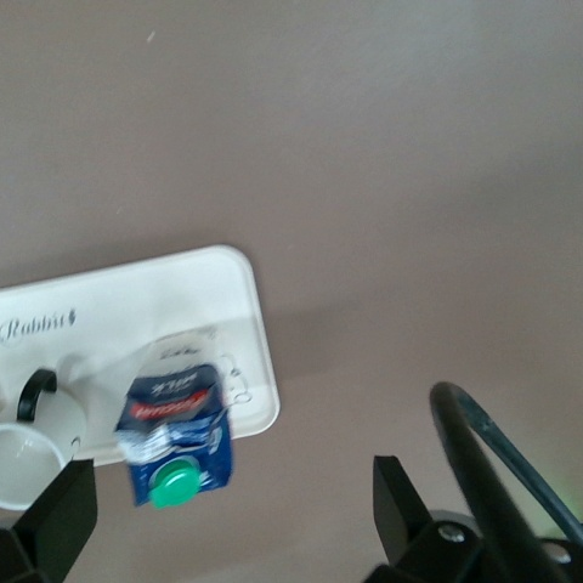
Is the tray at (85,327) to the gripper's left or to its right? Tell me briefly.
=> From what I can see, left.
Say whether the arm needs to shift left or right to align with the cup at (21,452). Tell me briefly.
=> From what I can see, left.
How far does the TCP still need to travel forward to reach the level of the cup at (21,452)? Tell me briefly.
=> Looks like 12.7 inches.
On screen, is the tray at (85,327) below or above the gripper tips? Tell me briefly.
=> The tray at (85,327) appears above the gripper tips in the frame.
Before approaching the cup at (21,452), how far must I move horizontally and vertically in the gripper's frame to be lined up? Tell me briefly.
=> Move 9.8 inches to the left and 5.9 inches down.
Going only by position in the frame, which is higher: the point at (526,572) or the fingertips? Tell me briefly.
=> The fingertips are higher in the frame.
